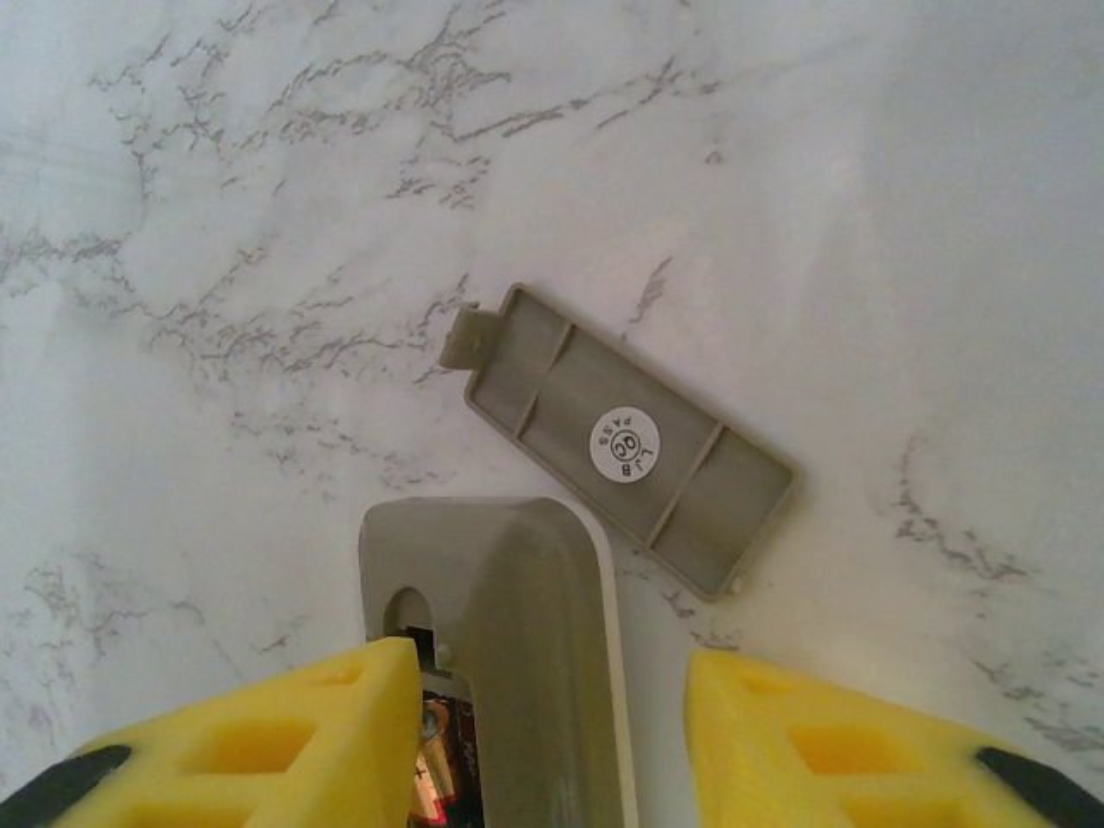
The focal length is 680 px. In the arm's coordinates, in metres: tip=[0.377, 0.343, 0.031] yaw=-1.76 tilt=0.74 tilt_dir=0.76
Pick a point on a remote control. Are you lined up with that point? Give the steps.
Remote control: at (520, 640)
Going straight down, the gripper lands at: (555, 681)
Offset right in the image ≈ -0.004 m
Offset up in the image ≈ 0.005 m
Image right, in the arm's axes = (cos(yaw), sin(yaw)) = (cos(-1.76), sin(-1.76)) = (-0.188, -0.982)
Image up, in the arm's axes = (-sin(yaw), cos(yaw)) = (0.982, -0.188)
Move = offset right × image right + offset up × image up = -0.004 × (-0.188, -0.982) + 0.005 × (0.982, -0.188) = (0.006, 0.003) m
Target = tip + move = (0.377, 0.343) + (0.006, 0.003) = (0.383, 0.346) m
Distance to move = √(0.006² + 0.003²) = 0.007 m
Lined up (within 0.02 m)? 0.007 < 0.02, so yes
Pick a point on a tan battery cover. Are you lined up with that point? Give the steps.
Tan battery cover: at (630, 442)
Going straight down, the gripper lands at: (555, 681)
Offset right in the image ≈ 0.003 m
Offset up in the image ≈ 0.032 m
Image right, in the arm's axes = (cos(yaw), sin(yaw)) = (cos(-1.76), sin(-1.76)) = (-0.188, -0.982)
Image up, in the arm's axes = (-sin(yaw), cos(yaw)) = (0.982, -0.188)
Move = offset right × image right + offset up × image up = 0.003 × (-0.188, -0.982) + 0.032 × (0.982, -0.188) = (0.031, -0.009) m
Target = tip + move = (0.377, 0.343) + (0.031, -0.009) = (0.408, 0.334) m
Distance to move = √(0.031² + (-0.009)²) = 0.032 m
Lined up (within 0.02 m)? 0.032 ≥ 0.02, so no
